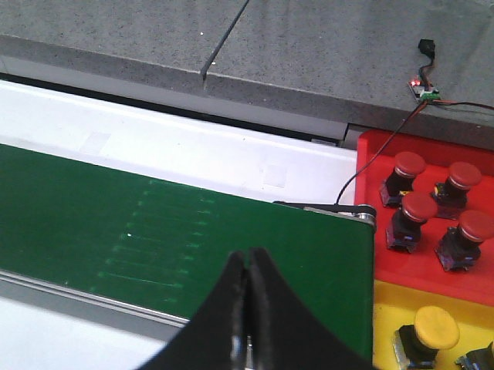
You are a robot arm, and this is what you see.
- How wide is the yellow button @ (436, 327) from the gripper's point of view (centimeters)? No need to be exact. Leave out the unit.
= 4
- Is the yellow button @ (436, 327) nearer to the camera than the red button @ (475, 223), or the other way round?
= yellow button
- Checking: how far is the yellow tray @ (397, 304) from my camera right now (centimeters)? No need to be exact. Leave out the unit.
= 42
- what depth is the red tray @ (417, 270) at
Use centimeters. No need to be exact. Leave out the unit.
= 45
